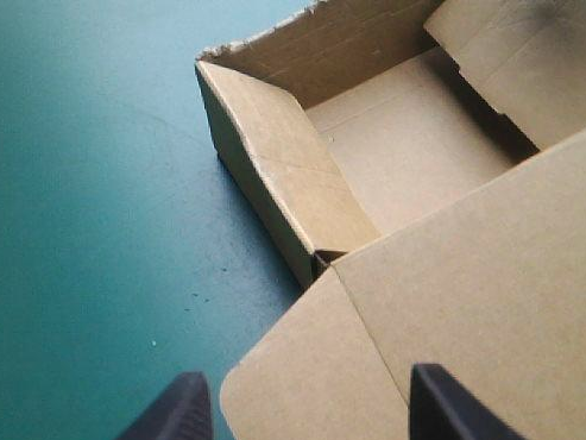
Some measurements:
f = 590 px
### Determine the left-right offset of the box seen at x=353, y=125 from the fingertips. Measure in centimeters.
right by 4.7

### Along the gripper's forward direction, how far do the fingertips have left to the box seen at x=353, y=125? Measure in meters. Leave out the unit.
0.432

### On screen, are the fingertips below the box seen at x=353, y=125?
yes

